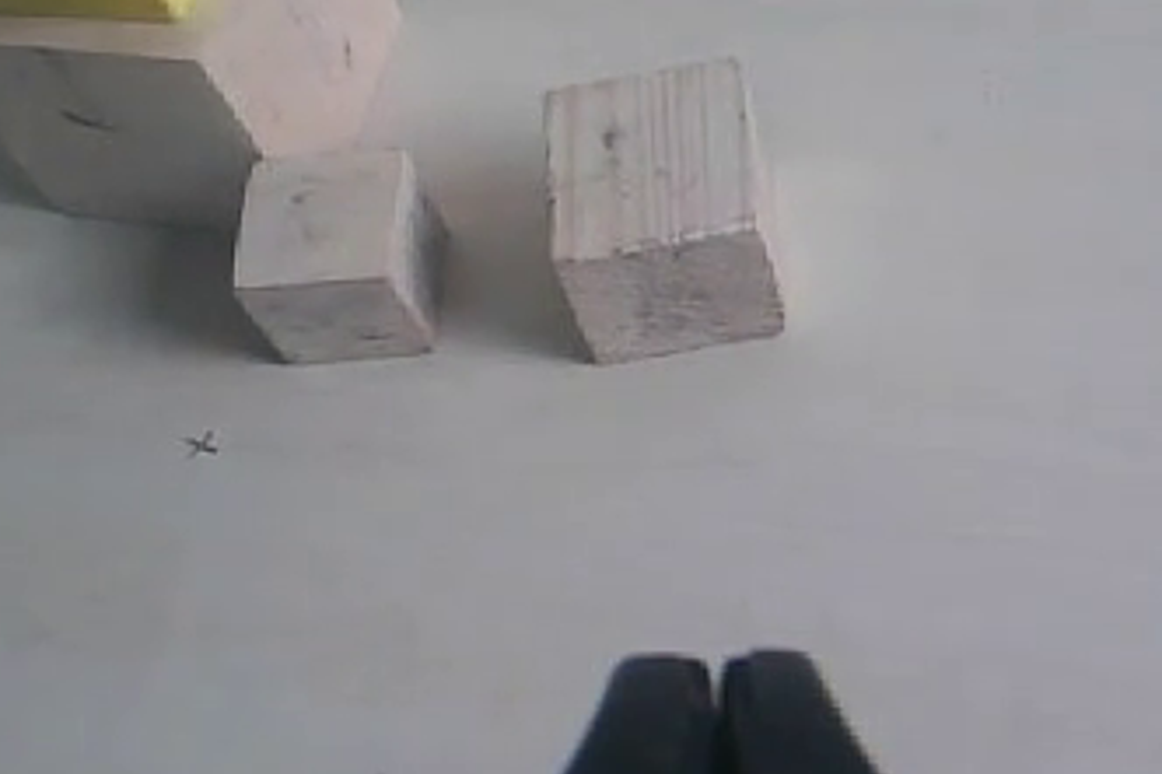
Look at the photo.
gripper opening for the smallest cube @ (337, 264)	0.051 m
